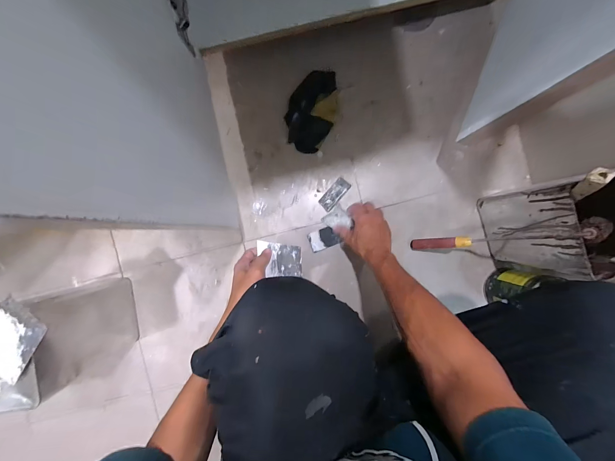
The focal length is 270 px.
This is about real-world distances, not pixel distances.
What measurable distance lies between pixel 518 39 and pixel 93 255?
0.942 m

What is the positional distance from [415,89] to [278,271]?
0.526m

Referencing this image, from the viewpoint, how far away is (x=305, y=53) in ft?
1.995

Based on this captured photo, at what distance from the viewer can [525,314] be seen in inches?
11.68

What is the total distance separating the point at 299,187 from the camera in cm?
63.3

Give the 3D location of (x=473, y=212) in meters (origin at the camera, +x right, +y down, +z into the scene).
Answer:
(0.395, -0.043, 0.632)

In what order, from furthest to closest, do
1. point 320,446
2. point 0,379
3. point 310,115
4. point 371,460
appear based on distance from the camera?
point 310,115 → point 0,379 → point 371,460 → point 320,446

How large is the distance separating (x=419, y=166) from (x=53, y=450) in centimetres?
126.1

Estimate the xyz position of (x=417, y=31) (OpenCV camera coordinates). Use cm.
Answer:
(26.0, -47.0, 62.9)

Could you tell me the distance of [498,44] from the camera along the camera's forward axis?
507 mm

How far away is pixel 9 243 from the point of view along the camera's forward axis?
58.7cm

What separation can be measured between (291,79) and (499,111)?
42.3 cm

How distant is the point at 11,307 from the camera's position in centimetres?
39.8

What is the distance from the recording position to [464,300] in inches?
24.72

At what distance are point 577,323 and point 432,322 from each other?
132mm

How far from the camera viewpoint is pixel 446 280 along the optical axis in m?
0.633

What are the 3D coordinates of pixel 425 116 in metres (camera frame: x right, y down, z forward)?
(0.285, -0.274, 0.642)

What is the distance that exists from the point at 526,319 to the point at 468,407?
0.122 m

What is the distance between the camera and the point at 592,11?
31.1 centimetres

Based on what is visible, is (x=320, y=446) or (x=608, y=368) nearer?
(x=320, y=446)

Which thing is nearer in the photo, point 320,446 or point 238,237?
point 320,446

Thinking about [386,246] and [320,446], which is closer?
[320,446]

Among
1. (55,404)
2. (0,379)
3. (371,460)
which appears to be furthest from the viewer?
(55,404)
